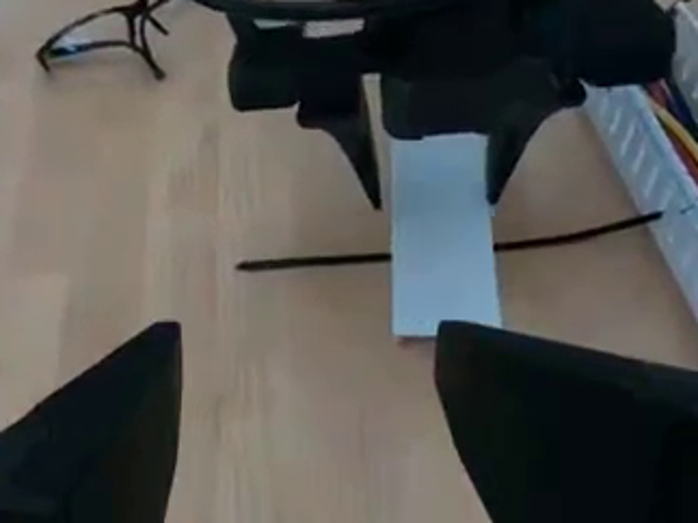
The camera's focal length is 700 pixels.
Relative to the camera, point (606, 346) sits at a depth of 34 centimeters.
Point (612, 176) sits 39 centimeters from the camera.
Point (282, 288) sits 37 centimeters from the camera.
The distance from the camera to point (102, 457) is 6 centimeters.
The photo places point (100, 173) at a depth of 42 centimeters.
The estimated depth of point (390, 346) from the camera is 35 centimeters.
